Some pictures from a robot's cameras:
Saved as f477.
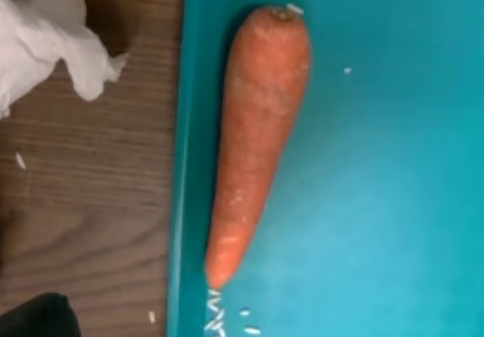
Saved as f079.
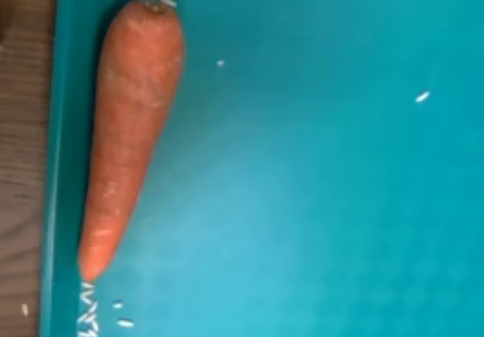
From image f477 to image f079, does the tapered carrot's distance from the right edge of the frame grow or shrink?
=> grow
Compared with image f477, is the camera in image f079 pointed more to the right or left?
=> right
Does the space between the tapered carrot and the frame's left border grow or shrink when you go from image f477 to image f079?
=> shrink
